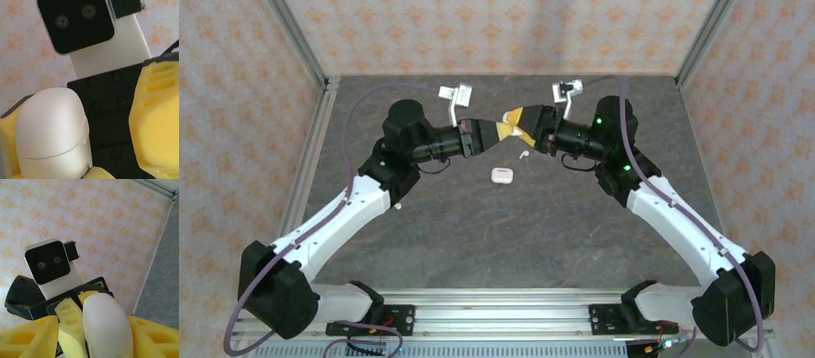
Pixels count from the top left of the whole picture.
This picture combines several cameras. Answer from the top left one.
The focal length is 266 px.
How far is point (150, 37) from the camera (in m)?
0.637
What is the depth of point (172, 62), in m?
0.125
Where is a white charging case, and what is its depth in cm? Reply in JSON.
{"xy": [51, 129], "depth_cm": 7.8}
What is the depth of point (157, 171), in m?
0.083
